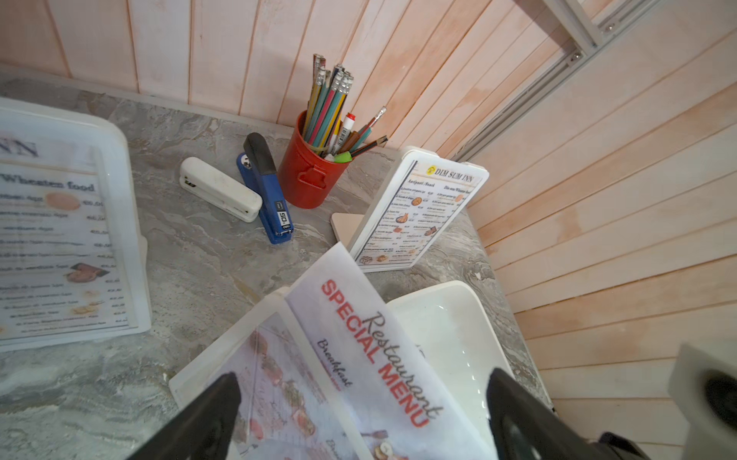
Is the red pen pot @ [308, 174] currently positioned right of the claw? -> nope
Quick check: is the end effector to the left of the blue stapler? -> nope
